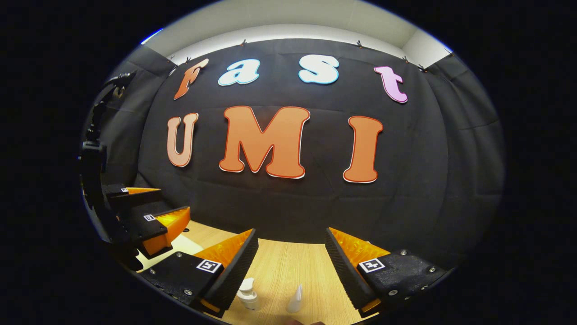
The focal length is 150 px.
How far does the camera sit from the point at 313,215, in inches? 21.9 inches
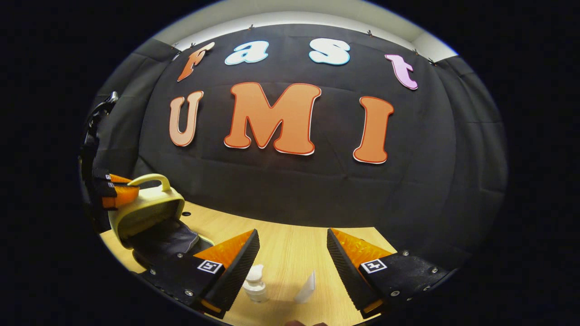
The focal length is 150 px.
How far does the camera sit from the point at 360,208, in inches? 22.1 inches
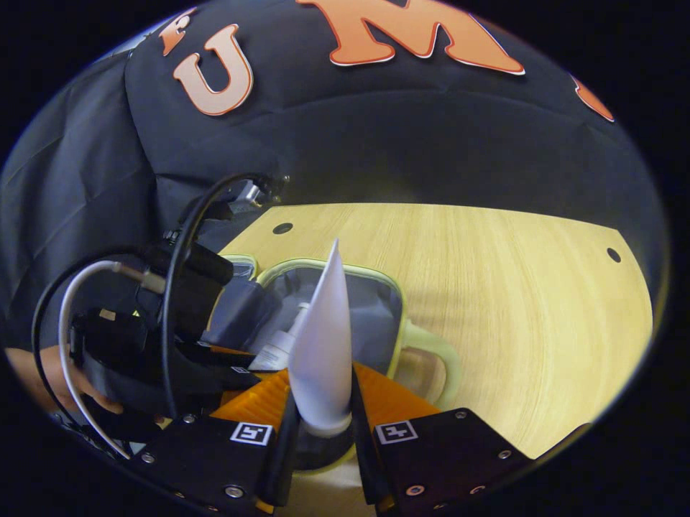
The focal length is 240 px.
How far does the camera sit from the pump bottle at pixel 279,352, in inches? 8.8 inches
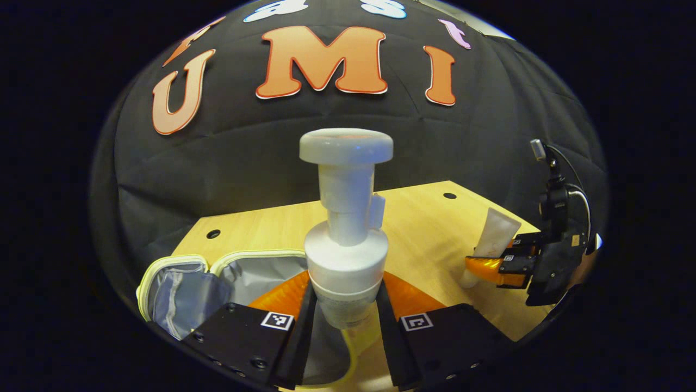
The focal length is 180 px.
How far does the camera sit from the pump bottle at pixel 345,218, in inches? 3.2 inches
